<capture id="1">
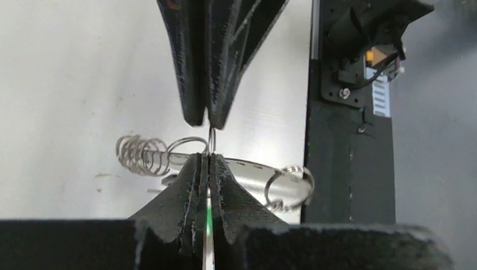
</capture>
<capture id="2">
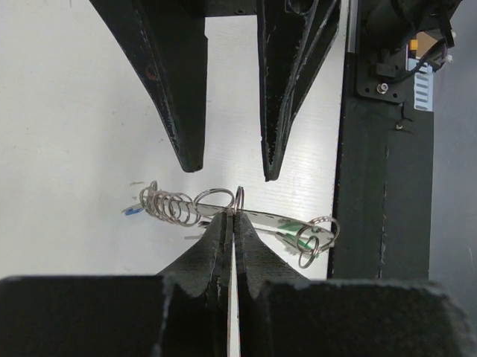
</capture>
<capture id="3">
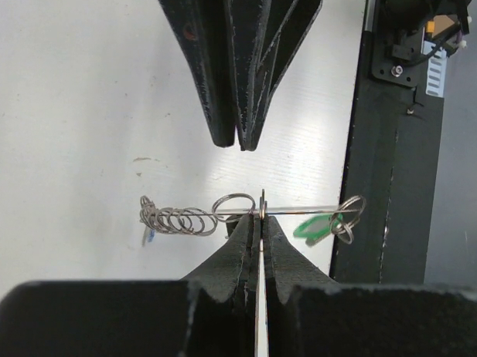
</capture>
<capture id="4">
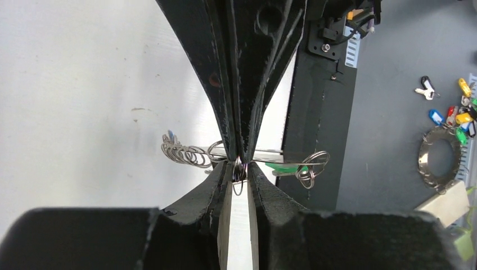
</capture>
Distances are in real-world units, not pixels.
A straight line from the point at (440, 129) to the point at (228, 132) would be 0.62 m long.
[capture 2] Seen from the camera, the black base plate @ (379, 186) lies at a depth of 0.41 m.
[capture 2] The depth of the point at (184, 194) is 0.36 m.
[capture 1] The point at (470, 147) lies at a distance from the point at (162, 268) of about 0.60 m.
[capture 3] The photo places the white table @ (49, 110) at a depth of 0.36 m.
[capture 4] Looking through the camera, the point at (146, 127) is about 0.35 m away.
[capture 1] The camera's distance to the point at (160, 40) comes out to 0.42 m.
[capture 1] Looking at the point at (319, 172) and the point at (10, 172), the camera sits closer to the point at (10, 172).
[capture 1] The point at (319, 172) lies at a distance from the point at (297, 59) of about 0.16 m.
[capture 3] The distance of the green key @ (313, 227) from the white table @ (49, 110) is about 0.31 m.
